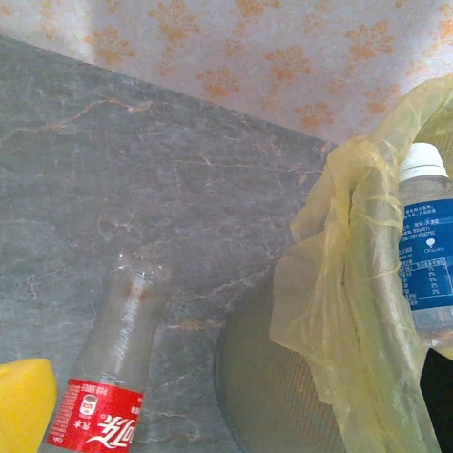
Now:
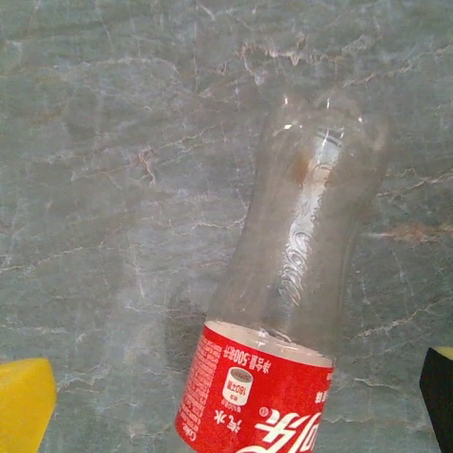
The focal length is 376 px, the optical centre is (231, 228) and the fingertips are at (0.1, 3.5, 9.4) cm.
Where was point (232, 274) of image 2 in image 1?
[86, 350]
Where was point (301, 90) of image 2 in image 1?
[131, 246]
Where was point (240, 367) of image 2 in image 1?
[91, 394]
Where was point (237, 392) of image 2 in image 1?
[88, 408]
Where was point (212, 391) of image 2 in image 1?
[73, 411]
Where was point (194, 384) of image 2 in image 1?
[61, 412]
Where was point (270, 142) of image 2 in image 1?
[112, 275]
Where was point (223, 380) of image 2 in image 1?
[80, 403]
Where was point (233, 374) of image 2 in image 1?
[86, 398]
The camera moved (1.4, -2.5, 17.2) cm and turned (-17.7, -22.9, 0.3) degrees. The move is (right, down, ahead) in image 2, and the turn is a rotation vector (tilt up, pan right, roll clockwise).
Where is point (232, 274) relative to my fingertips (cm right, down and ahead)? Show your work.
Same point in image 1: (86, 350)
Lens distortion: small
With the camera's turn undone = (86, 350) rotated by (17.7, 22.9, -0.3) degrees = (247, 225)
Shift in y = 225 - 274 = -49 px
Pixels from centre = 225 - 228 = -3 px
Depth = (focal length * move down - pixels from centre * move ahead) / shift = (376 * (-2.5) - (-3) * 17.2) / (-49) = (-940 - (-51.6)) / (-49) = -888.4 / (-49) = 18.1 cm
Right of the camera = (x - centre x) * depth / focal length = (232 - 231) * 18.1 / 376 = 0.0 cm
Down from the camera = (y - centre y) * depth / focal length = (274 - 228) * 18.1 / 376 = 2.2 cm
Offset = (right, down, depth) - fingertips = (0.0, 2.2, 18.1) - (0.1, 3.5, 9.4) = (-0.1, -1.3, 8.7) cm
If I closed now, would that point be between the fingertips? no
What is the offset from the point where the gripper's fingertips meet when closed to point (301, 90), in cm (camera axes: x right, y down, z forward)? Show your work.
Same point in image 1: (131, 246)
Lens distortion: small
With the camera's turn undone = (131, 246) rotated by (17.7, 22.9, -0.3) degrees = (284, 127)
Shift in y = 127 - 90 = 37 px
Pixels from centre = 127 - 228 = -101 px
Depth = (focal length * move down - pixels from centre * move ahead) / shift = (376 * (-2.5) - (-101) * 17.2) / 37 = (-940 - (-1737.2)) / 37 = 797.2 / 37 = 21.5 cm
Right of the camera = (x - centre x) * depth / focal length = (301 - 231) * 21.5 / 376 = 4.0 cm
Down from the camera = (y - centre y) * depth / focal length = (90 - 228) * 21.5 / 376 = -7.9 cm
Offset = (right, down, depth) - fingertips = (4.0, -7.9, 21.5) - (0.1, 3.5, 9.4) = (3.9, -11.4, 12.1) cm
If I closed now, would that point be between the fingertips? no
